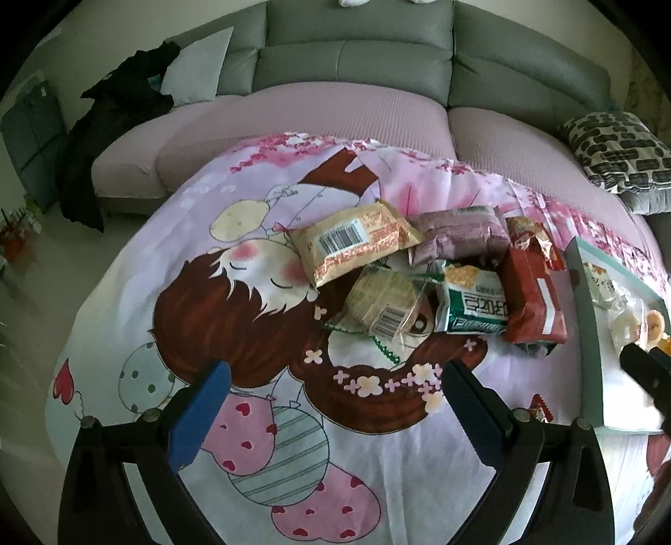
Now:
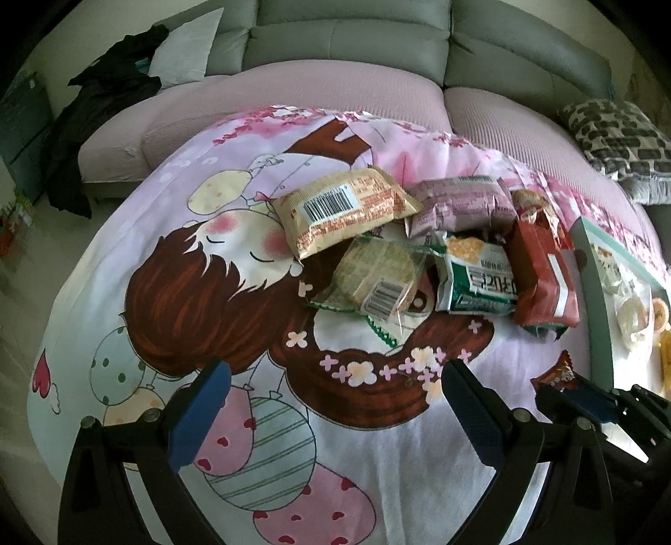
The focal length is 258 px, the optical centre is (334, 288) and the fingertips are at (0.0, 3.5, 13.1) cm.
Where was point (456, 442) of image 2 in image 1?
[452, 447]
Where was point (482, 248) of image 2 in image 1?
[477, 275]
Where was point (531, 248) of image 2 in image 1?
[521, 274]
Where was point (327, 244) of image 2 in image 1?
[339, 273]
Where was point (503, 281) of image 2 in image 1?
[496, 304]
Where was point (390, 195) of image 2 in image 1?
[395, 228]
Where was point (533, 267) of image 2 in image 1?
[522, 291]
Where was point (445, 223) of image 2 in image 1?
[444, 252]
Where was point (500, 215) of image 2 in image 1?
[495, 243]
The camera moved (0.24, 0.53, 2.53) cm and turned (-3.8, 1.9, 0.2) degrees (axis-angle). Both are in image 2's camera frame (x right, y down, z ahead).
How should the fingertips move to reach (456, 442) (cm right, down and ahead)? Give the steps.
Match in image 1: (452, 447)
Lens distortion: too large to triangulate
Depth by eye ≈ 12.1 cm
Right of the camera ≈ 7.3 cm
Down from the camera ≈ 9.2 cm
From the fingertips = (right, down, depth) − fingertips = (7.3, 9.2, 12.1) − (0.0, 3.5, 13.1) = (7.3, 5.7, -1.0) cm
Between the fingers? no
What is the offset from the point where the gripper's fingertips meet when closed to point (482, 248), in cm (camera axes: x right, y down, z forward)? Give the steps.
Match in image 1: (477, 275)
Lens distortion: too large to triangulate
Depth by eye ≈ 16.5 cm
Right of the camera ≈ 10.8 cm
Down from the camera ≈ -2.9 cm
From the fingertips = (right, down, depth) − fingertips = (10.8, -2.9, 16.5) − (0.0, 3.5, 13.1) = (10.8, -6.4, 3.4) cm
Between the fingers? no
